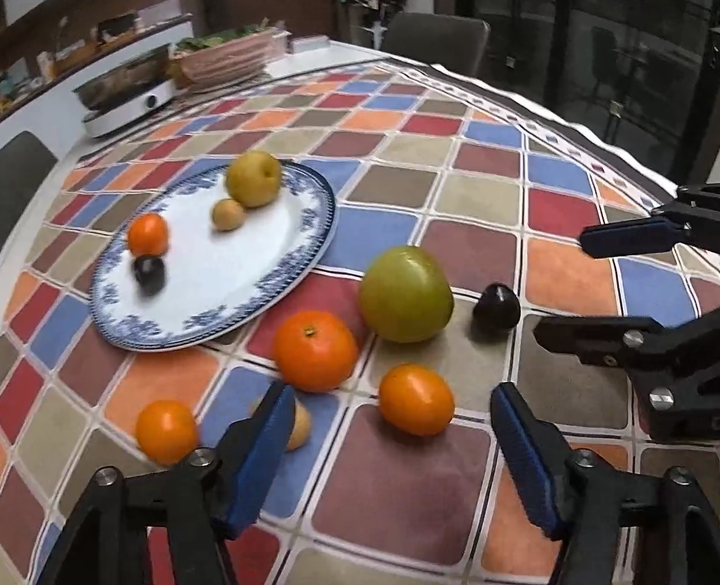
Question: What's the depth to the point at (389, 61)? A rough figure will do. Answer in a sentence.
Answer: I'd say 675 mm.

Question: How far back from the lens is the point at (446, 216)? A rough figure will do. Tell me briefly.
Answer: Roughly 264 mm.

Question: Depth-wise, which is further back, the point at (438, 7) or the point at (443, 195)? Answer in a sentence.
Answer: It's the point at (438, 7).

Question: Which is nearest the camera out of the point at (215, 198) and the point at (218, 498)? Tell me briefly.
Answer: The point at (218, 498), it seems.

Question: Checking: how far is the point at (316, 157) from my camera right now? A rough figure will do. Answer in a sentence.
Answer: I'd say 350 mm.

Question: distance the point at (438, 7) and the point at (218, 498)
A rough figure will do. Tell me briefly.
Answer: About 2107 mm.

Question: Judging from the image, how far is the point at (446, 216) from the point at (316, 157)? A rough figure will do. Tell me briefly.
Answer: About 163 mm apart.

